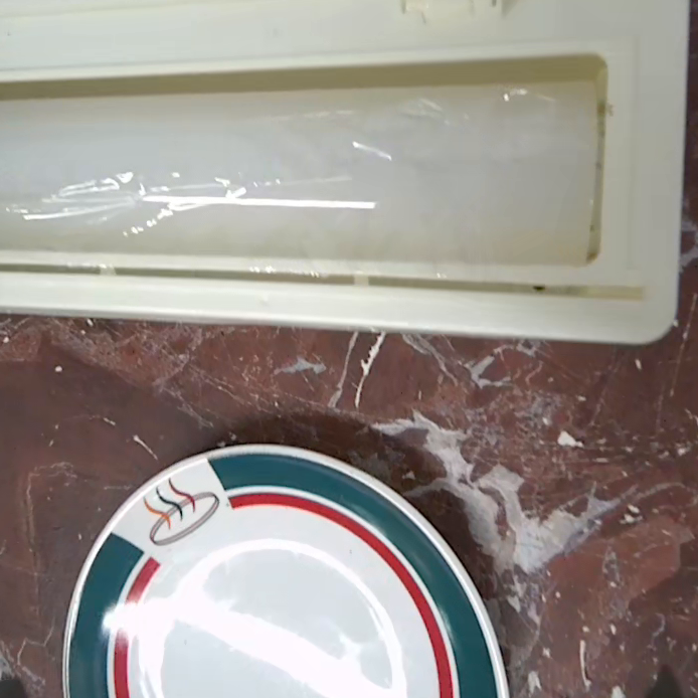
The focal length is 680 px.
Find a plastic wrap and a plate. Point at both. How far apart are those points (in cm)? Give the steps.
Plastic wrap: pixel (182, 185), depth ~ 21.6 cm
Plate: pixel (285, 676), depth ~ 27.8 cm
Offset across the image ~ 17.8 cm
Depth offset = 27.8 - 21.6 = 6.2 cm
Total distance = sqrt(offset across the image**2 + depth offset**2) = sqrt(17.8**2 + 6.2**2) = 18.8 cm
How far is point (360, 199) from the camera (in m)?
0.201
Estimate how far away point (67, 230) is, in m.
0.226
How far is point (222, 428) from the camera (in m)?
0.291
